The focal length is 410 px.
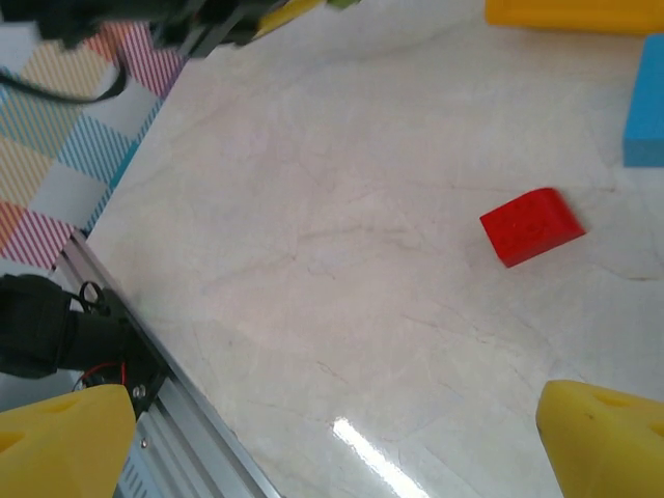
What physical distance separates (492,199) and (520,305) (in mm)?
74

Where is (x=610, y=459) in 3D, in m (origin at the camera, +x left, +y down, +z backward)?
(-0.050, 0.037, -0.071)

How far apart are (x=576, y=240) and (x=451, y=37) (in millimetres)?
208

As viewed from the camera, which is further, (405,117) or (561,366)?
(405,117)

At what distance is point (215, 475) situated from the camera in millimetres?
331

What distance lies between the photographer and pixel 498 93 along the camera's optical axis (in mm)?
297

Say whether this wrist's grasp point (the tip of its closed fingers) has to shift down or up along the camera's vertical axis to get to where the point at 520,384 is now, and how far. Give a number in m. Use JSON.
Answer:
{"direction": "down", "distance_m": 0.040}

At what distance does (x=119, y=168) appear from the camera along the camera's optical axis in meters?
0.698

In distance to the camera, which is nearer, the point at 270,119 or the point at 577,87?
the point at 577,87

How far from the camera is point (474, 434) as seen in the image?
0.232 meters

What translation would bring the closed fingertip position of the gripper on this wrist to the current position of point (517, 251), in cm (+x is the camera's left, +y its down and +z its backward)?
(-10.8, -3.4, -14.1)

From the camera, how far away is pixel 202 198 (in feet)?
1.582

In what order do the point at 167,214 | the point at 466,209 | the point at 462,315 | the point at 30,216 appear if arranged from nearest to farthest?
the point at 462,315, the point at 466,209, the point at 167,214, the point at 30,216

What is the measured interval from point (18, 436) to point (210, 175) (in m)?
0.447

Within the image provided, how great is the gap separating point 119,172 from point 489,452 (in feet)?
2.292

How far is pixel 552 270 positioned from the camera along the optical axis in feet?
0.777

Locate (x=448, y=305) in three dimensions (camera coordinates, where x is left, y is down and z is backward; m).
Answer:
(-0.079, 0.036, -0.266)

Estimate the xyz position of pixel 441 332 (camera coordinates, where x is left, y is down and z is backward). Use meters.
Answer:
(-0.074, 0.053, -0.263)

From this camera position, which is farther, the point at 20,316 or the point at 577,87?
the point at 20,316

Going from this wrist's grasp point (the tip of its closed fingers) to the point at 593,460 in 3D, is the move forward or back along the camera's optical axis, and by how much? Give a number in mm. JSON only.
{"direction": "back", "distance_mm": 18}

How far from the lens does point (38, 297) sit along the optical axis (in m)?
0.380

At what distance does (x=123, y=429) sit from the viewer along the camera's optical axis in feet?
0.296

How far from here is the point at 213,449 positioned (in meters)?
0.342

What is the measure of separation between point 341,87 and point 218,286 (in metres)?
0.234

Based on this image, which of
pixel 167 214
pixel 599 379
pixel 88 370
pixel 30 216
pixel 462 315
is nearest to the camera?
pixel 599 379

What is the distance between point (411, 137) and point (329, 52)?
17.3 centimetres

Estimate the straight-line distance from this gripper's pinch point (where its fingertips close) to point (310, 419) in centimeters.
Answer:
22.4
